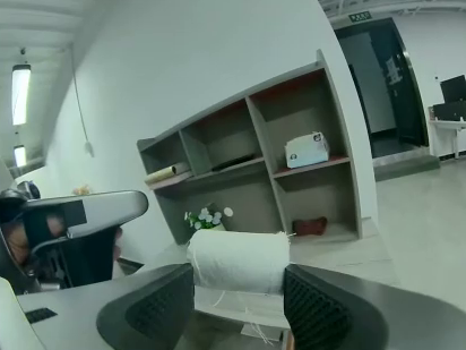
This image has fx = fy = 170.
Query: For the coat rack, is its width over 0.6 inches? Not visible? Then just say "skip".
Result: skip
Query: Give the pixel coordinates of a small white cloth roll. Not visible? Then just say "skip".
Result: (x=241, y=259)
